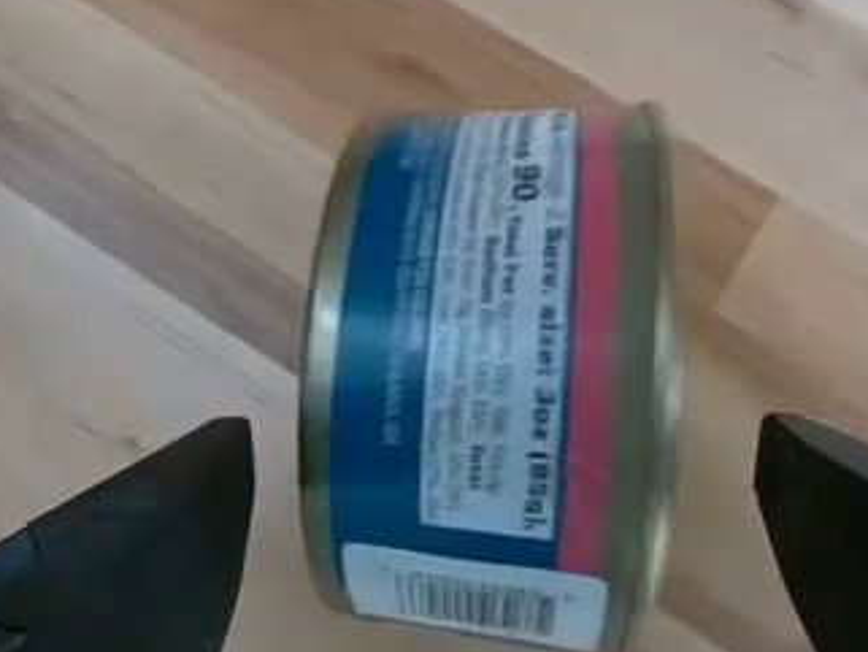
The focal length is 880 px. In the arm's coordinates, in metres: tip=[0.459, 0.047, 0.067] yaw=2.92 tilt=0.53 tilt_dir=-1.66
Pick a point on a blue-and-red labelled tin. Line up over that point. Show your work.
Blue-and-red labelled tin: pixel (490, 366)
Where the gripper would land: (519, 448)
Gap right in the image ≈ -0.003 m
Gap up in the image ≈ 0.010 m
Image right, in the arm's axes = (cos(yaw), sin(yaw)) = (cos(2.92), sin(2.92)) = (-0.976, 0.220)
Image up, in the arm's axes = (-sin(yaw), cos(yaw)) = (-0.220, -0.976)
Move = gap right × image right + gap up × image up = -0.003 × (-0.976, 0.220) + 0.010 × (-0.220, -0.976) = (0.001, -0.010) m
New position = tip + move = (0.459, 0.047) + (0.001, -0.010) = (0.460, 0.037) m
Length of the move = √(0.001² + (-0.010)²) = 0.010 m
Lined up before the move (within 0.02 m)? 0.010 < 0.02, so yes
